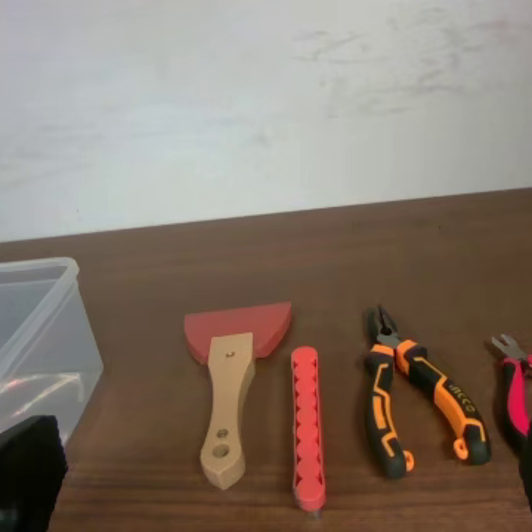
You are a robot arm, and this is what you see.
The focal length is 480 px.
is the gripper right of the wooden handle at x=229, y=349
yes
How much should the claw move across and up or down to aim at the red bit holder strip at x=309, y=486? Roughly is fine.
1 cm right, then 15 cm down
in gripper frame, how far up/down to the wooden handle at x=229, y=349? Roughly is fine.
14 cm down
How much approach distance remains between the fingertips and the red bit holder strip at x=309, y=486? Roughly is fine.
11 cm
